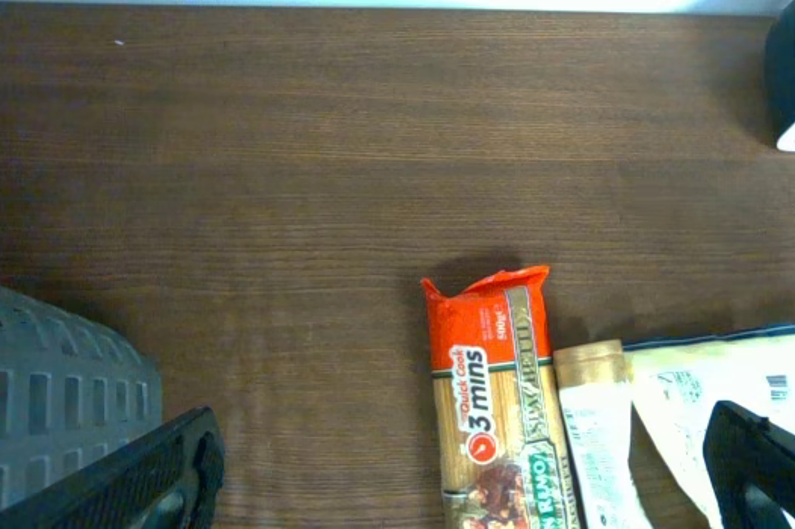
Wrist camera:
Q1. How far is the gray slotted basket at (70, 384) beyond where the jaws currently end, along the gripper axis? Answer in centimeters.
A1. 11.2 centimeters.

Q2. Where does the packet at (507, 476) sit laterally compared with the fingertips? Answer in centimeters.
A2. Right by 2.6 centimeters.

Q3. The gray slotted basket at (70, 384), left or right of the fingertips, and how much? Answer in centimeters.
A3. Left by 19.1 centimeters.

Q4. Tell me the up/down offset of the packet at (507, 476) relative to the end effector's line of sight in the wrist image. Answer in centimeters.
A4. Down by 19.0 centimeters.

Q5. Determine the axial distance between the fingertips and the packet at (507, 476). Answer in centimeters.
A5. 14.7 centimeters.

